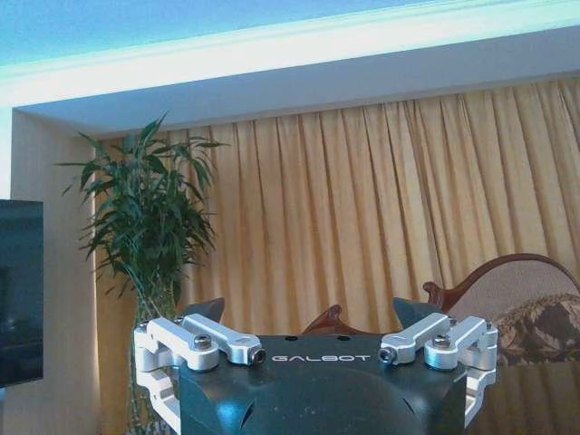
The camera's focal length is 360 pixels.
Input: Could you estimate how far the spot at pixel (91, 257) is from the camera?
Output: Approx. 8.6 ft.
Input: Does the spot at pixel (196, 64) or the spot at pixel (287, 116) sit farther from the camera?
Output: The spot at pixel (287, 116).
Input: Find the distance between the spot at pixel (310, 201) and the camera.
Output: Approx. 8.9 ft.
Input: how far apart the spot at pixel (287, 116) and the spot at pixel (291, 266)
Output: Approx. 3.9 ft.
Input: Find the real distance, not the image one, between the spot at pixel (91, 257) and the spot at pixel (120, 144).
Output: Approx. 2.9 ft.
